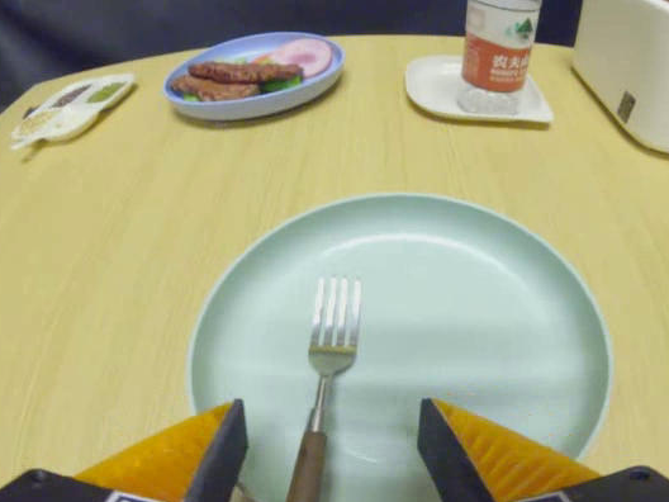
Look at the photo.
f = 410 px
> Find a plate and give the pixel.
478,299
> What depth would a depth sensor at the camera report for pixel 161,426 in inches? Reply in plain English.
Somewhere near 7.2 in.
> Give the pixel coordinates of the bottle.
501,15
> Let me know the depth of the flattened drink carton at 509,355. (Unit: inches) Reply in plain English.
No flattened drink carton in view, so I can't say.
